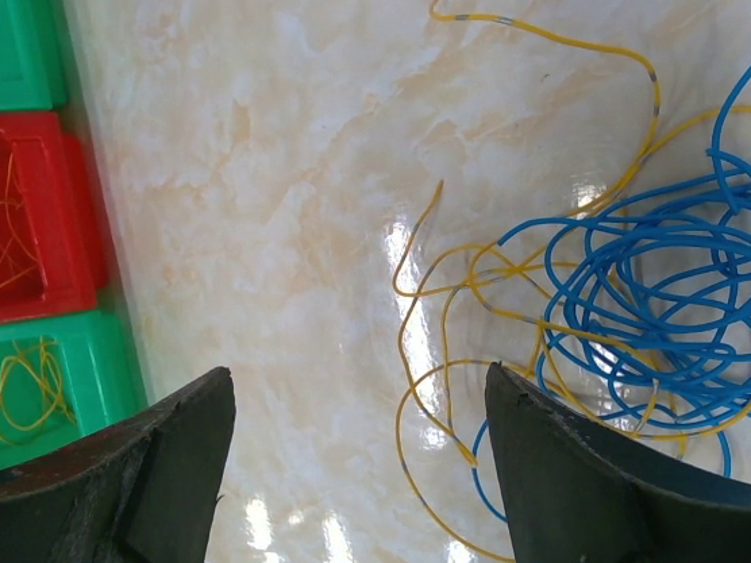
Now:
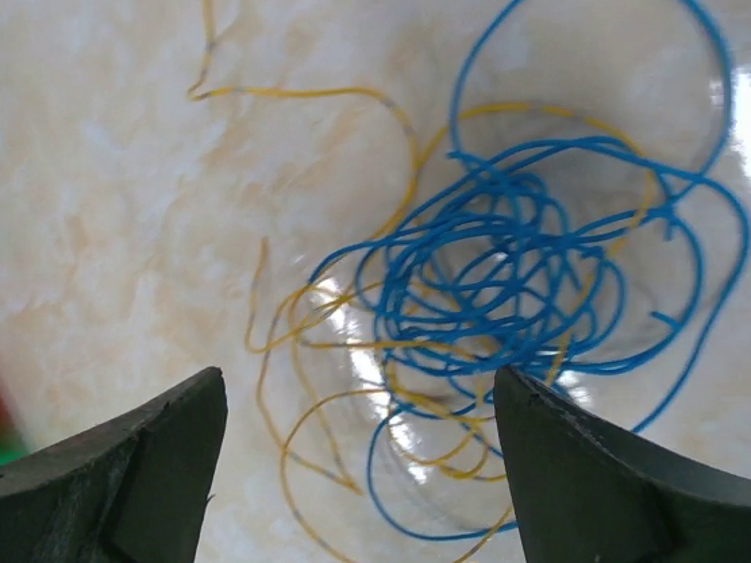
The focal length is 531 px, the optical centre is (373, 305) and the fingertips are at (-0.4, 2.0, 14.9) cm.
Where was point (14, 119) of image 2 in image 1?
out of view
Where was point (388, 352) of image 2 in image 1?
[554, 336]
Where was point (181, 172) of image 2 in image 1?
[372, 90]
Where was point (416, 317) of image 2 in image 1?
[608, 312]
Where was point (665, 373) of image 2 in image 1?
out of view
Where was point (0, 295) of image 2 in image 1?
[145, 164]
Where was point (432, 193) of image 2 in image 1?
[653, 186]
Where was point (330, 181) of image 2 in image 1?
[538, 142]
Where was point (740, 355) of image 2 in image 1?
out of view
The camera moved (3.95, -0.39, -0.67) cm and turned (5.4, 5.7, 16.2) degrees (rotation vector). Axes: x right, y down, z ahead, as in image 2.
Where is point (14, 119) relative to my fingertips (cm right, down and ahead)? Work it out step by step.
In image 1: out of view, so can't triangulate
Estimated depth ≈ 26.1 cm
Right of the camera ≈ -18.0 cm
Down from the camera ≈ -9.3 cm
From the fingertips = (right, down, depth) - fingertips = (-18.0, -9.3, 26.1) - (-0.4, 2.0, 14.9) = (-17.6, -11.3, 11.2) cm
Between the fingers? no
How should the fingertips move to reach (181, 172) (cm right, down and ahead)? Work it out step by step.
In image 1: (372, 90)
Lens distortion: small
Corrected for the turn = (372, 90) rotated by (-5.4, -5.7, -16.2) degrees = (269, 160)
Parallax in x = 269 - 181 = 88 px
Pixels from centre = 269 - 373 = -104 px
Depth = (focal length · move right - pixels from centre · move ahead) / parallax = (531 · 3.95 - (-104) · (-0.67)) / 88 = (2097.45 - 69.68) / 88 = 2027.77 / 88 = 23.0 cm
Right of the camera = (x - centre x) · depth / focal length = (181 - 373) · 23.0 / 531 = -8.3 cm
Down from the camera = (y - centre y) · depth / focal length = (172 - 305) · 23.0 / 531 = -5.8 cm
From the fingertips = (right, down, depth) - fingertips = (-8.3, -5.8, 23.0) - (-0.4, 2.0, 14.9) = (-7.9, -7.8, 8.1) cm
Between the fingers? no
